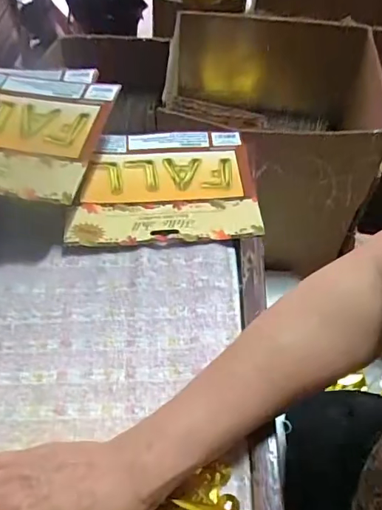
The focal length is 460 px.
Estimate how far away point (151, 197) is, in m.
0.48
